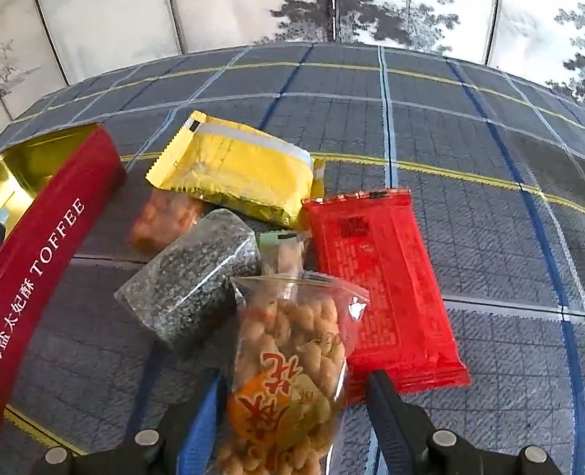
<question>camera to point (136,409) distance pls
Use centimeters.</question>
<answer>The camera is 11.5 centimeters from point (136,409).</answer>
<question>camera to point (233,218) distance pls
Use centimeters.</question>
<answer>The camera is 13.8 centimeters from point (233,218).</answer>
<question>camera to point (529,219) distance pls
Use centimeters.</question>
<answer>The camera is 17.7 centimeters from point (529,219).</answer>
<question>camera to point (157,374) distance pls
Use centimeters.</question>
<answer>The camera is 12.6 centimeters from point (157,374).</answer>
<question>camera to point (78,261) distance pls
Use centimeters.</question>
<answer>The camera is 17.8 centimeters from point (78,261).</answer>
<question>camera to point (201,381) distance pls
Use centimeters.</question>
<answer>The camera is 9.7 centimeters from point (201,381).</answer>
